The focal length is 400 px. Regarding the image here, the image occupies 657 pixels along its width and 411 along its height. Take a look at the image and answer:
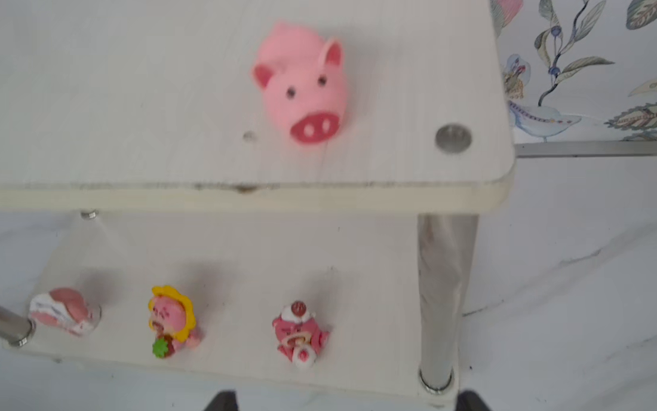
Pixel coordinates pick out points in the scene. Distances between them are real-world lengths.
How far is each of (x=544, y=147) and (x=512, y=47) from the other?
16.2cm

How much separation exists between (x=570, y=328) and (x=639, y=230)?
15.2 cm

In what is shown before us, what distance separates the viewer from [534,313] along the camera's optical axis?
0.435 m

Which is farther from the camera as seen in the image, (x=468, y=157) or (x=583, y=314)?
(x=583, y=314)

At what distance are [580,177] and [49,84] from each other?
56.7cm

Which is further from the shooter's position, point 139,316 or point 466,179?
point 139,316

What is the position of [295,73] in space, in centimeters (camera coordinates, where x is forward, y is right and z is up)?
(13.4, -1.1, 4.2)

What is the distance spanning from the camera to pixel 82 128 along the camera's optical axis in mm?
184

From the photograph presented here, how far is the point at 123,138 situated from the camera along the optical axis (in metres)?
0.173

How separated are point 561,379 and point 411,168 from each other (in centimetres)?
37.6

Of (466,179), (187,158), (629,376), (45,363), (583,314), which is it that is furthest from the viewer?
(45,363)

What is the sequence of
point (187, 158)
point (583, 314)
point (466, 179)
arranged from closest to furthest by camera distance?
1. point (466, 179)
2. point (187, 158)
3. point (583, 314)

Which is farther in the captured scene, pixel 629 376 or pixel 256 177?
pixel 629 376

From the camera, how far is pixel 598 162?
1.712 ft

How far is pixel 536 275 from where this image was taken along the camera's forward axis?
457 millimetres

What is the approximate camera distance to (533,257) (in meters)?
0.469

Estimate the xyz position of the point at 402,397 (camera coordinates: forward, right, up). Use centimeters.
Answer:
(36.2, 6.6, -15.8)

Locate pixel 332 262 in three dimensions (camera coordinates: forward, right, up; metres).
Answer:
(0.444, 0.005, -0.057)

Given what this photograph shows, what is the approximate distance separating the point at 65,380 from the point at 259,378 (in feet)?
0.918

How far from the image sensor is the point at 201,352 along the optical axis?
1.377 feet

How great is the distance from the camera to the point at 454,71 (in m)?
0.157

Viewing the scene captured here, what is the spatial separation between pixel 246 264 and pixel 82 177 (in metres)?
0.310

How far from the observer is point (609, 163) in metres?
0.517
